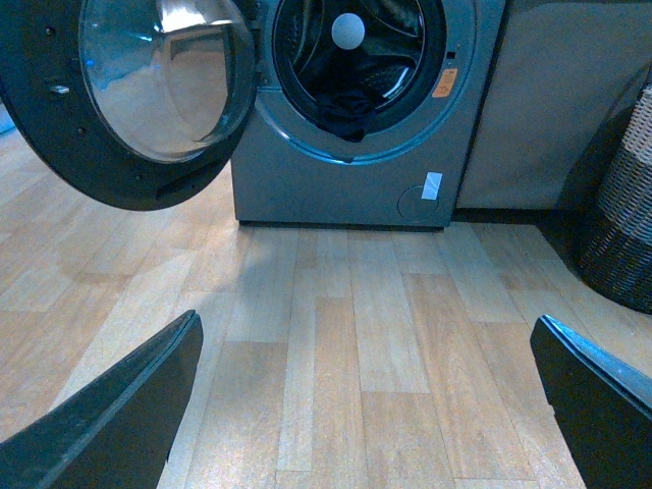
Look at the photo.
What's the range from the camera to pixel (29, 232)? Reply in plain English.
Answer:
In camera coordinates, pixel (29, 232) has a depth of 42.6 inches.
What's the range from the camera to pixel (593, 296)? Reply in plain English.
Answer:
In camera coordinates, pixel (593, 296) has a depth of 39.8 inches.
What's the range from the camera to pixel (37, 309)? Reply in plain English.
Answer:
In camera coordinates, pixel (37, 309) has a depth of 33.8 inches.
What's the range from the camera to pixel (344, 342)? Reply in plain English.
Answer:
In camera coordinates, pixel (344, 342) has a depth of 32.9 inches.
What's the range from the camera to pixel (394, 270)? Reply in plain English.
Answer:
In camera coordinates, pixel (394, 270) has a depth of 40.9 inches.
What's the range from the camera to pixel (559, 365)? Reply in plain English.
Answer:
In camera coordinates, pixel (559, 365) has a depth of 3.5 inches.
